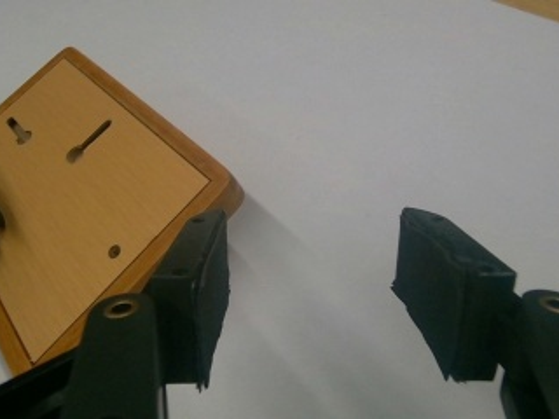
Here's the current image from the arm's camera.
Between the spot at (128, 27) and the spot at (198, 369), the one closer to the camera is the spot at (198, 369).
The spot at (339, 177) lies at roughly 22.8 centimeters from the camera.
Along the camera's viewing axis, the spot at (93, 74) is 22.5 centimeters out.
